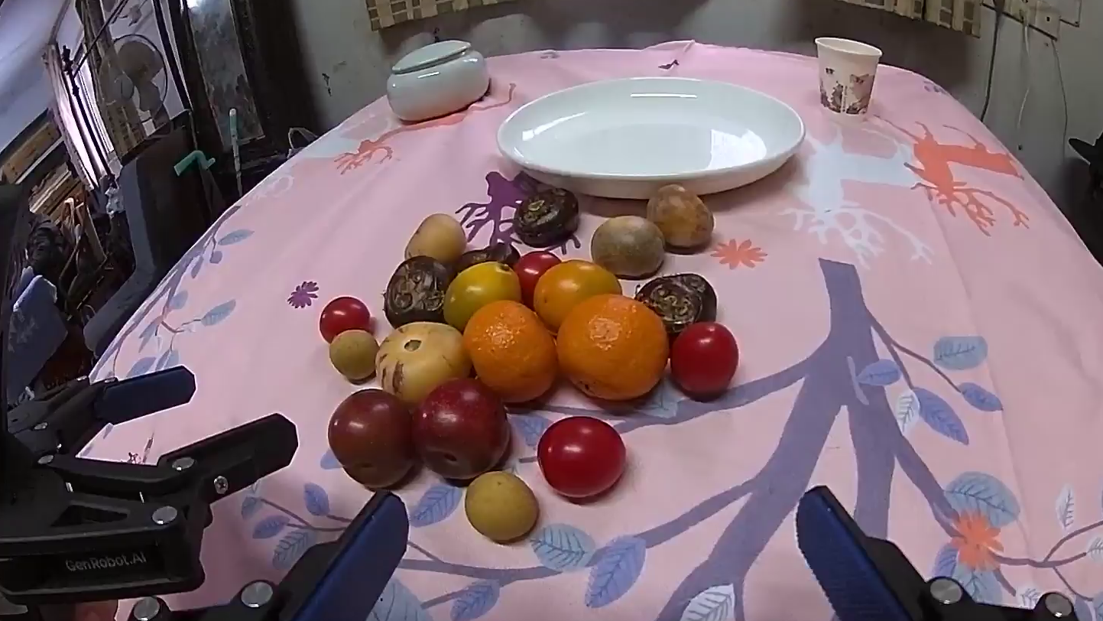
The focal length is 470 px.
If the tan fruit @ 420,354 were put where the white jar is and the white jar where the tan fruit @ 420,354 is, would the white jar be moving toward the camera?
yes
Of the tan fruit @ 420,354 and the white jar, is the white jar the one that isn't nearer the camera?
yes
